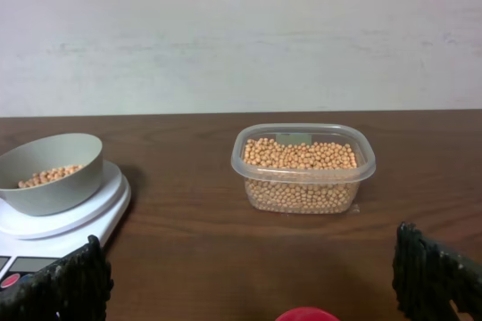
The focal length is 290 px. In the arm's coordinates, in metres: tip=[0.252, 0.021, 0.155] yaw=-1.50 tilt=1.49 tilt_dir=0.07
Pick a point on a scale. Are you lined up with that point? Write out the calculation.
Scale: at (18, 242)
Spot straight below the gripper: below the image
Offset right in the image ~ -0.242 m
Offset up in the image ~ 0.151 m
Image right, in the arm's axes = (cos(yaw), sin(yaw)) = (cos(-1.50), sin(-1.50)) = (0.071, -0.997)
Image up, in the arm's axes = (-sin(yaw), cos(yaw)) = (0.997, 0.071)
Move = offset right * image right + offset up * image up = -0.242 * (0.071, -0.997) + 0.151 * (0.997, 0.071) = (0.133, 0.252) m
New position = tip + move = (0.252, 0.021) + (0.133, 0.252) = (0.385, 0.273) m
Distance to move = sqrt(0.133**2 + 0.252**2) = 0.285 m
Lined up (within 0.02 m)? 0.285 >= 0.02, so no
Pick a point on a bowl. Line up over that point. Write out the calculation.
Bowl: at (58, 151)
Spot straight below the gripper: below the image
Offset right in the image ~ -0.244 m
Offset up in the image ~ 0.262 m
Image right, in the arm's axes = (cos(yaw), sin(yaw)) = (cos(-1.50), sin(-1.50)) = (0.071, -0.997)
Image up, in the arm's axes = (-sin(yaw), cos(yaw)) = (0.997, 0.071)
Move = offset right * image right + offset up * image up = -0.244 * (0.071, -0.997) + 0.262 * (0.997, 0.071) = (0.244, 0.262) m
New position = tip + move = (0.252, 0.021) + (0.244, 0.262) = (0.496, 0.283) m
Distance to move = sqrt(0.244**2 + 0.262**2) = 0.358 m
Already lined up (within 0.02 m)? 0.358 >= 0.02, so no
